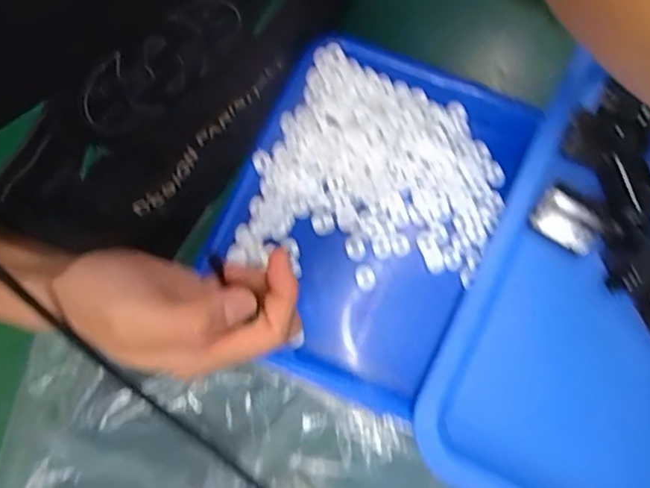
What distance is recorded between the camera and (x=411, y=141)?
43.9 centimetres

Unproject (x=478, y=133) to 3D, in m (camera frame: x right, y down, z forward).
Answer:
(0.120, -0.085, 0.454)

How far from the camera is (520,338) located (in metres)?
0.393

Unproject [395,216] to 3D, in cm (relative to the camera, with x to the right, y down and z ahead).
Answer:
(5.3, -2.0, 43.8)

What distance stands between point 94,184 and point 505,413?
0.292 meters

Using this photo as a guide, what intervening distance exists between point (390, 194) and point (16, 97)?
9.96 inches

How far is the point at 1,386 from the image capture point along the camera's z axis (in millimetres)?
1885

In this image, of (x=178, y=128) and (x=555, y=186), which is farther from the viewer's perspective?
(x=555, y=186)

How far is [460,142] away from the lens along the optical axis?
45.2 centimetres

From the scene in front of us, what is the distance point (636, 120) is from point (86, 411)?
0.432 meters

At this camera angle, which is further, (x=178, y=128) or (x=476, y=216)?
(x=476, y=216)

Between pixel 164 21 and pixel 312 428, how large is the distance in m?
0.259

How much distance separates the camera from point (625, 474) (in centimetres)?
37.2

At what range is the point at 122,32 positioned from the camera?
0.277 m

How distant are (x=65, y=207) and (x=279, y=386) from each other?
0.173 meters

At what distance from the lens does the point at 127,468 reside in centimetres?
38.1

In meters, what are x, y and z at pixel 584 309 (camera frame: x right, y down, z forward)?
(0.176, 0.044, 0.394)

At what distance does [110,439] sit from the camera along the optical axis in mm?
396

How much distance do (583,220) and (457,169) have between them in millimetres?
98

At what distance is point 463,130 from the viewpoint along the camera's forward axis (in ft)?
1.496

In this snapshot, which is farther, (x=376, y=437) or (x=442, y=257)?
(x=442, y=257)
